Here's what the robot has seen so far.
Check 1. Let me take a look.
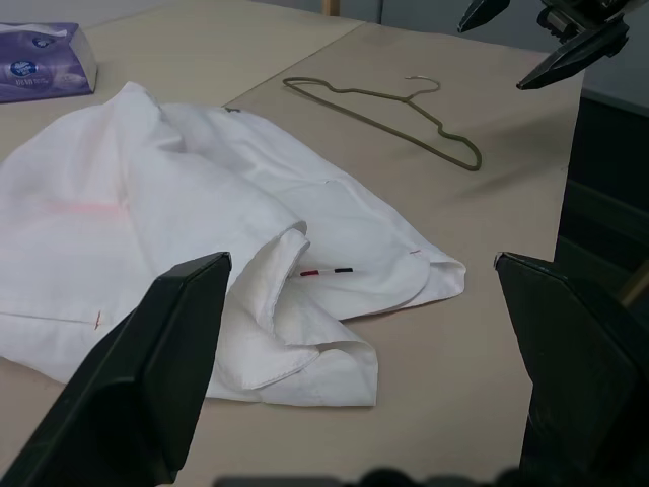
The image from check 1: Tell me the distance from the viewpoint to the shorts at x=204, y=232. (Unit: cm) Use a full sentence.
Relative to the camera, the shorts at x=204, y=232 sit at a depth of 22.1 cm.

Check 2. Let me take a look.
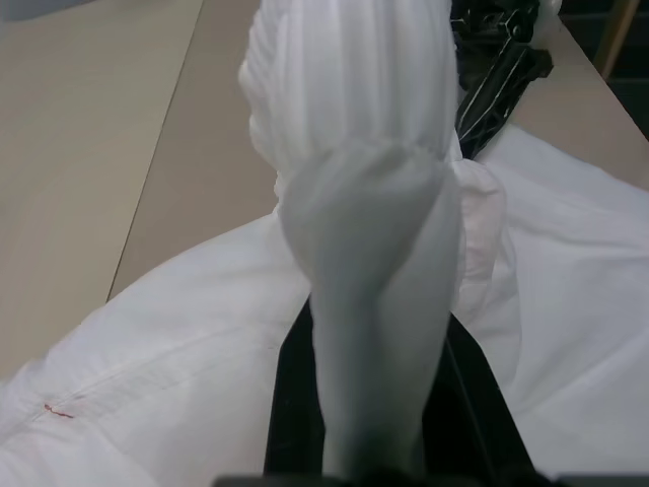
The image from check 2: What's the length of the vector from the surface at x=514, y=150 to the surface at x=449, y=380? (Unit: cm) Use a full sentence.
distance from the surface at x=514, y=150 to the surface at x=449, y=380 is roughly 22.9 cm

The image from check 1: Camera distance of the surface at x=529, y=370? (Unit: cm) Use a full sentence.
From where the picture was taken, the surface at x=529, y=370 is about 8.8 cm away.

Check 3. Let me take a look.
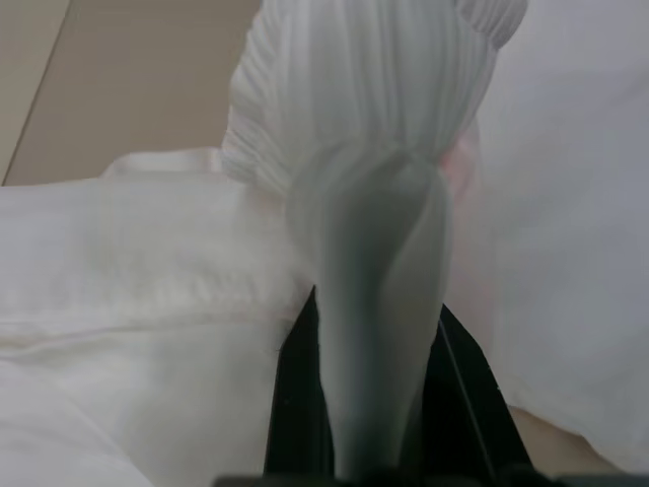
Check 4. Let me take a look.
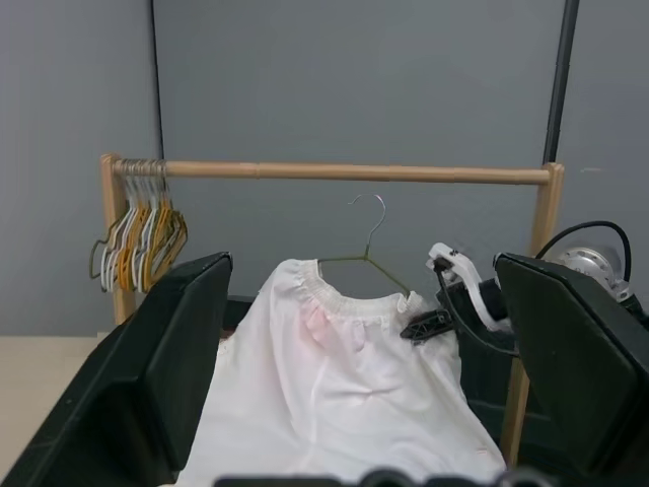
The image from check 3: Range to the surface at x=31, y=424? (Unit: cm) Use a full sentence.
The surface at x=31, y=424 is at a depth of 11.4 cm.

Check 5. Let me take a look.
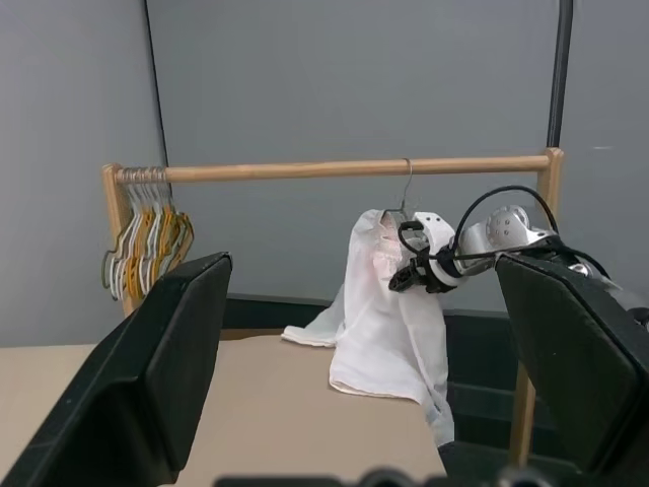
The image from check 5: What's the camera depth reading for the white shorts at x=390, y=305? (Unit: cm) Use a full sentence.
The white shorts at x=390, y=305 have a depth from the camera of 65.2 cm.

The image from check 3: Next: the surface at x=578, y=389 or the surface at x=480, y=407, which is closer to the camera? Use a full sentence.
Of the surface at x=578, y=389 and the surface at x=480, y=407, the one in front from the camera's view is the surface at x=480, y=407.

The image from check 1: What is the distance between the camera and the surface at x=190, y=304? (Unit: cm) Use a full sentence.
The distance from the camera to the surface at x=190, y=304 comes out to 7.5 cm.

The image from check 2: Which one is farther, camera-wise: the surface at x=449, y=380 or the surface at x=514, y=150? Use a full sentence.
Comparing how far the surface at x=449, y=380 and the surface at x=514, y=150 are from the camera, the farther is the surface at x=514, y=150.

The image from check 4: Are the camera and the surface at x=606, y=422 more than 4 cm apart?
Yes

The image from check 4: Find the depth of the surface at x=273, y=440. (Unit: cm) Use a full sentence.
The surface at x=273, y=440 lies at roughly 45.9 cm from the camera.

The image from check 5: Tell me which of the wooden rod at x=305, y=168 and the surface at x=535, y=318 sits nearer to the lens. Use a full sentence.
Checking the wooden rod at x=305, y=168 against the surface at x=535, y=318, the one with less depth is the surface at x=535, y=318.

